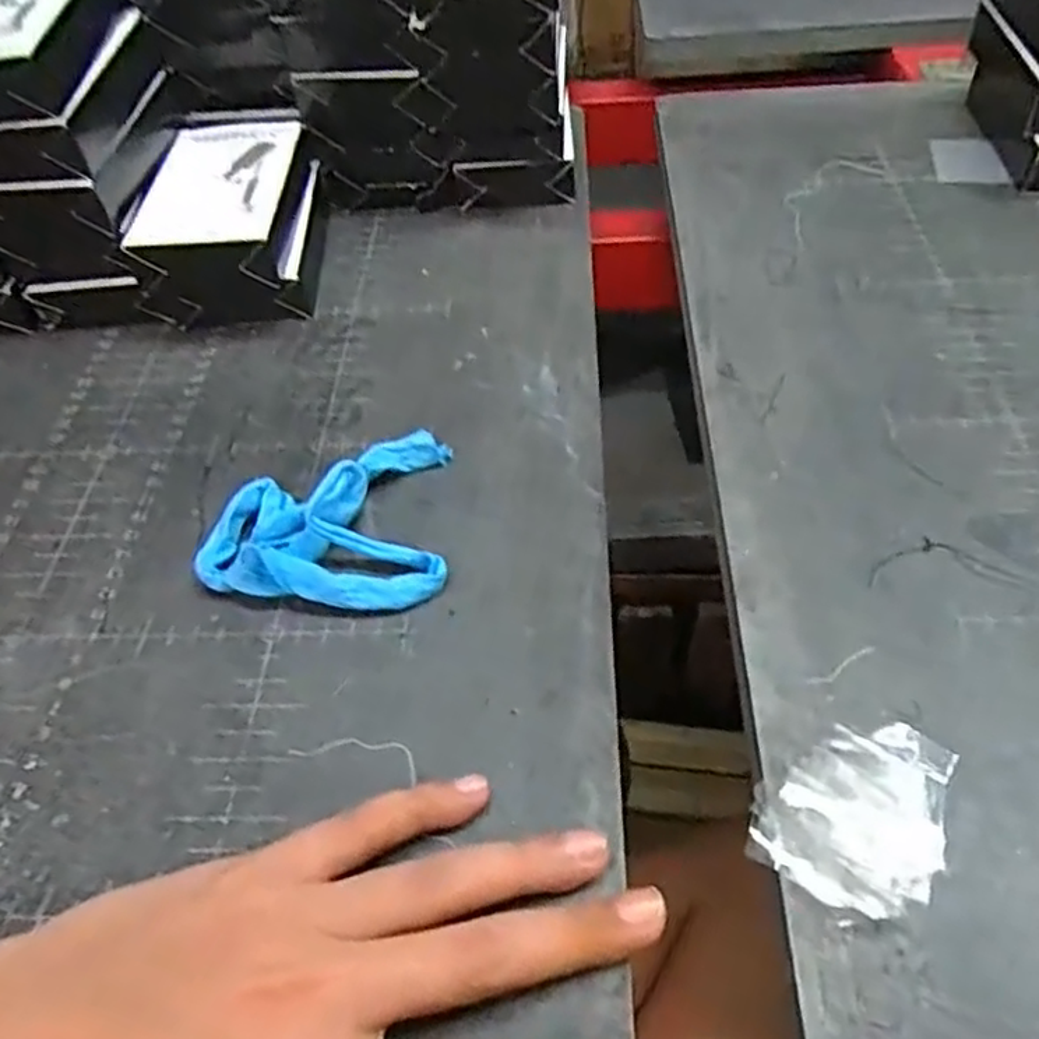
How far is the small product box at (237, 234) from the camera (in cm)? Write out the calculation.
Edges: (224, 121), (224, 324)
Actual span: about 10.9 cm
Span in the image = 324 - 121 = 203 px
Focal length: about 840 px
Distance = focal length * actual span / span in the image = 840 * 10.9 / 203 = 45.1 cm
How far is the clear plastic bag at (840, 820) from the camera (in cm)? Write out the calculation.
Edges: (748, 831), (946, 832)
Actual span: about 5.9 cm
Span in the image = sqrt((946 - 748)^2 + (832 - 831)^2) = 198 px
Distance = focal length * actual span / span in the image = 840 * 5.9 / 198 = 25.0 cm
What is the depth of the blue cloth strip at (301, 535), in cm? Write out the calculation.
Edges: (192, 566), (448, 566)
Actual span: about 10.1 cm
Span in the image = 448 - 192 = 256 px
Distance = focal length * actual span / span in the image = 840 * 10.1 / 256 = 33.1 cm
